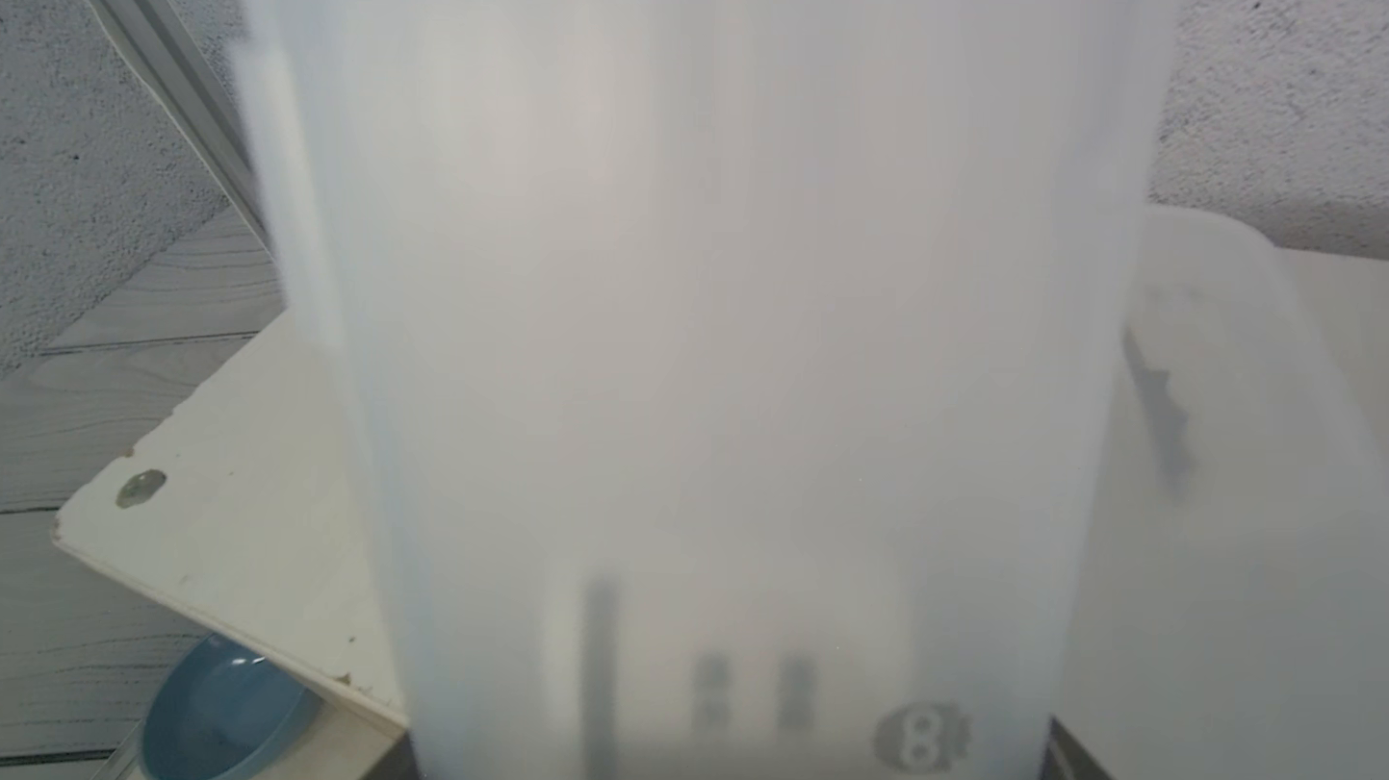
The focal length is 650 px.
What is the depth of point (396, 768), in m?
0.073
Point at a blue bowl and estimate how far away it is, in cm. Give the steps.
Location: (232, 710)
Endpoints: (163, 685), (266, 764)
Size in the image = sqrt((266 - 163)^2 + (764 - 685)^2) = 130 px
Real size: about 9.4 cm
Depth = focal length * real size / size in the image = 650 * 9.4 / 130 = 47.0 cm
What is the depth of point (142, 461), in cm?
19.9
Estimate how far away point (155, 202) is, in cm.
49.0
